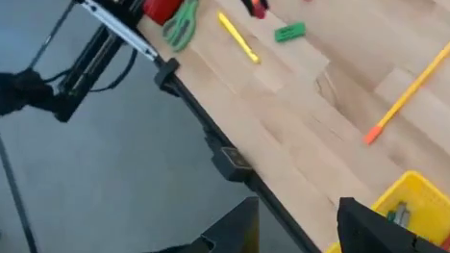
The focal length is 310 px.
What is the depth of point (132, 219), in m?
1.74
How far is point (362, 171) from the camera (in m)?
0.41
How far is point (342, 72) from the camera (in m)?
0.44
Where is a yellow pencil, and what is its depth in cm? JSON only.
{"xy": [374, 133], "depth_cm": 40.3}
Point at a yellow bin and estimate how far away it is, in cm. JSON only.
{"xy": [436, 215], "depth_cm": 36.0}
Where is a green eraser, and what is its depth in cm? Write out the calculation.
Pixel: (290, 32)
Endpoints: (275, 36), (305, 28)
Size in pixels = sqrt((305 - 275)**2 + (36 - 28)**2) = 31 px
Real size ~ 4.8 cm
Depth = focal length * real size / size in pixels = 310 * 4.8 / 31 = 48.0 cm
